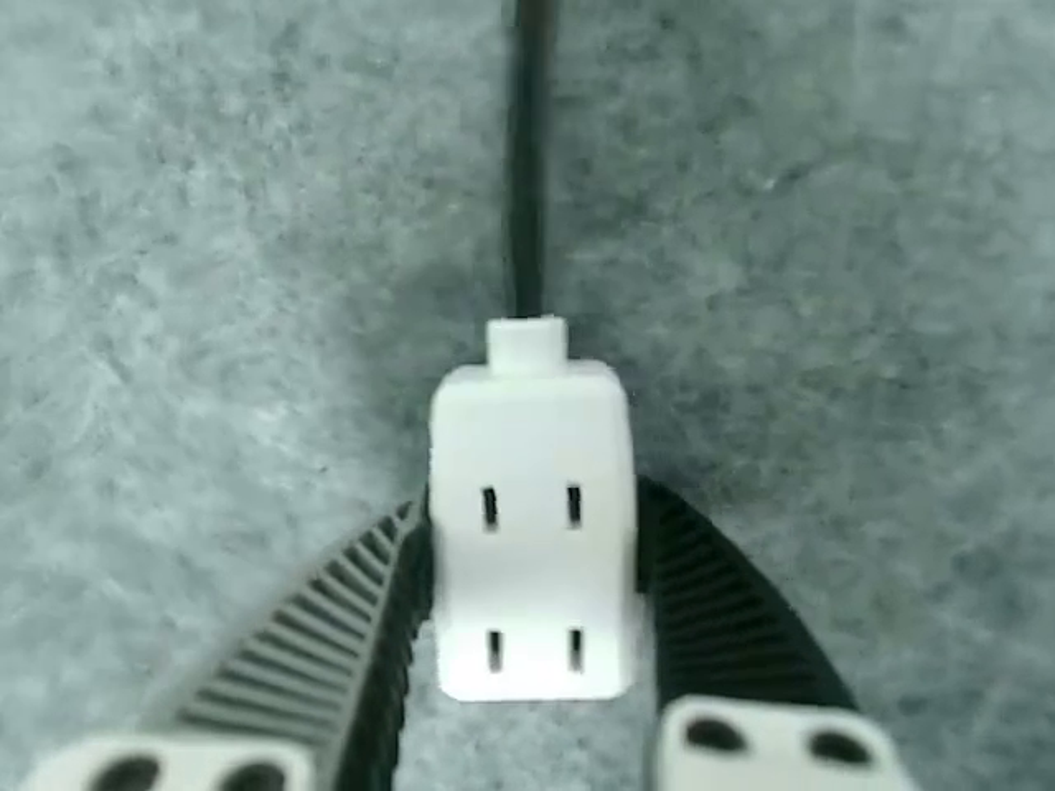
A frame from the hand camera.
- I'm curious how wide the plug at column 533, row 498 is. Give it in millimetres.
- The width of the plug at column 533, row 498 is 30 mm.
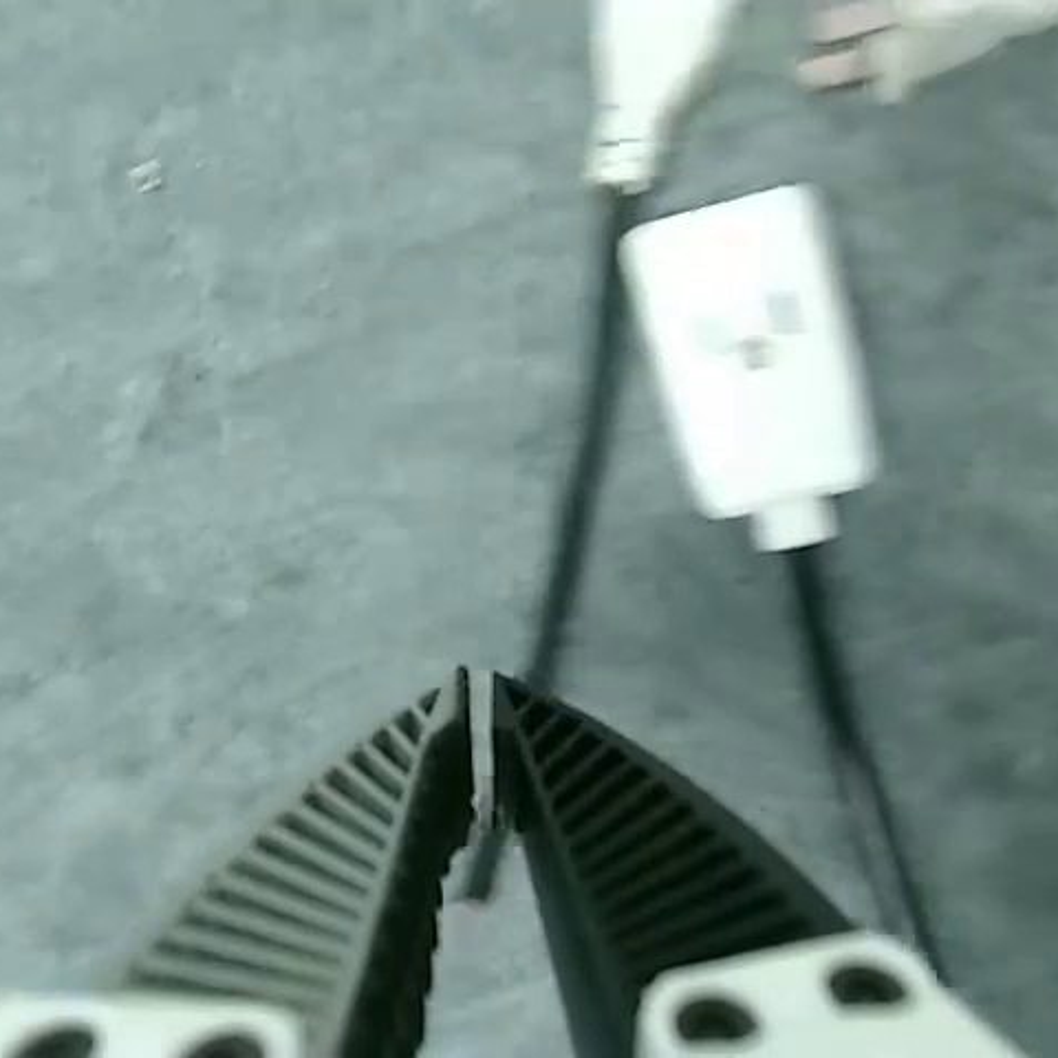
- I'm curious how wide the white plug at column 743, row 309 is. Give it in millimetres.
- The width of the white plug at column 743, row 309 is 31 mm.
